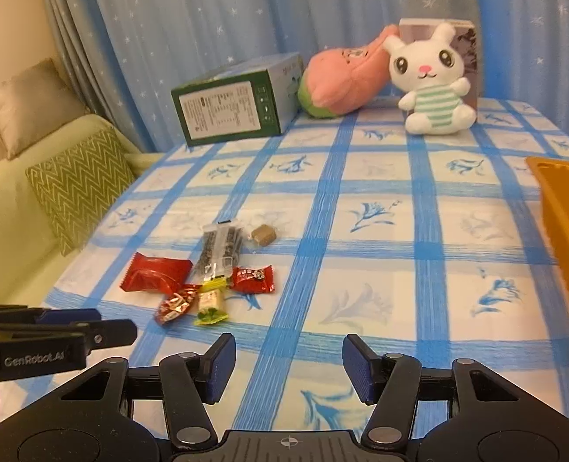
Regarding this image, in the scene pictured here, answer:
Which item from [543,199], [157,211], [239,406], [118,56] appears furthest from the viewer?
[118,56]

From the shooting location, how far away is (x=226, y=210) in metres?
0.417

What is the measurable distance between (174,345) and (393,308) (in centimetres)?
19.0

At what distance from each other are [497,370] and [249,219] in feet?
1.004

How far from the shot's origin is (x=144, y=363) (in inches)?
9.89

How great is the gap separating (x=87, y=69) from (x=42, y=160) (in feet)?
1.617

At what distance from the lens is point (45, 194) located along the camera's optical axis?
0.968 m

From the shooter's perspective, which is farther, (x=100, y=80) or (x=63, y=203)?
(x=100, y=80)

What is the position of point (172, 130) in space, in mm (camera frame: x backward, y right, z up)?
(-1283, -469, 432)

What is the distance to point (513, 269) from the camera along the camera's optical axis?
9.74 inches

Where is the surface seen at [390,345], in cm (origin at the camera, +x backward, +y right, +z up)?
(-22.4, 7.9, -8.4)

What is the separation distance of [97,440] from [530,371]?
0.844ft

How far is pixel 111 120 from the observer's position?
1.332 metres

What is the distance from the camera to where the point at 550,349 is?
6.95 inches

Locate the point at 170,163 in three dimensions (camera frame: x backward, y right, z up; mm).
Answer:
(-596, -218, 134)

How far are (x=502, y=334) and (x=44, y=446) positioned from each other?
10.76 inches

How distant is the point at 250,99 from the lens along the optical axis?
549 mm

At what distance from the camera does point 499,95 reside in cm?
62.4

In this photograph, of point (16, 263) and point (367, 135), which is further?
point (16, 263)

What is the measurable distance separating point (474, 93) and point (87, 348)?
2.088ft

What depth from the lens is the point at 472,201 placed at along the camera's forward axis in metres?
0.333

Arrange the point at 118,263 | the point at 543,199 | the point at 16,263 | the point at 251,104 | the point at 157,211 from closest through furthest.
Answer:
the point at 543,199 → the point at 118,263 → the point at 157,211 → the point at 251,104 → the point at 16,263

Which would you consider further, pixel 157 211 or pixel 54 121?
pixel 54 121
